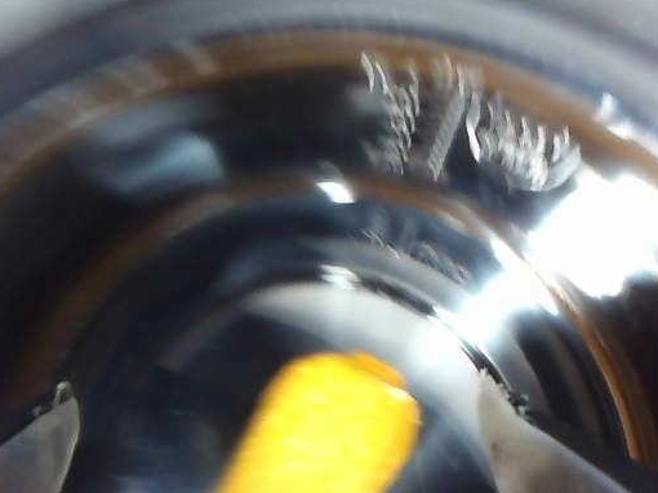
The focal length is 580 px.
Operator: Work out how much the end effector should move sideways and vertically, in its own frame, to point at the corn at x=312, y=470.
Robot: Right by 0.8 cm / down by 2.4 cm
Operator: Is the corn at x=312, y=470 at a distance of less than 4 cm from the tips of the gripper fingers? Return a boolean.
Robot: True
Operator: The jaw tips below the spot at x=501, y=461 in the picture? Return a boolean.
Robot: False
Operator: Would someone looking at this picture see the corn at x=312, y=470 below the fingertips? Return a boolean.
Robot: True
